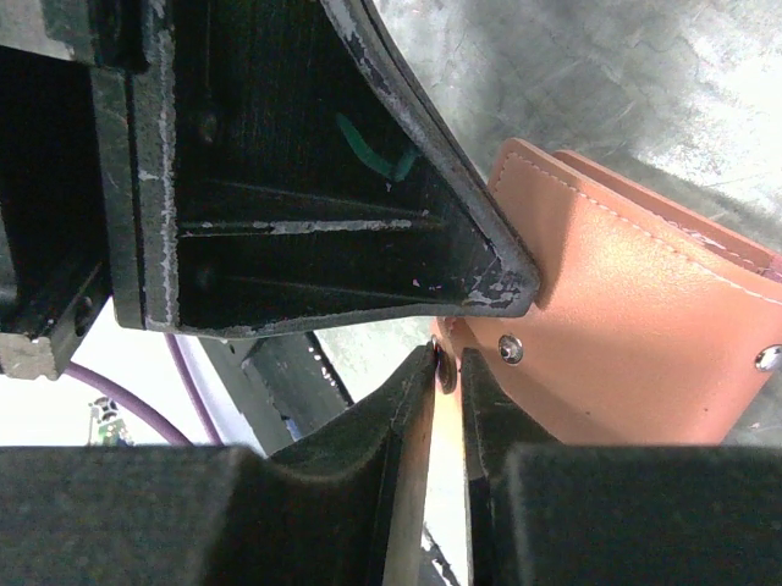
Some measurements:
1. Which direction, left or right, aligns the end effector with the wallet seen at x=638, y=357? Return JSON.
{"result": "right"}
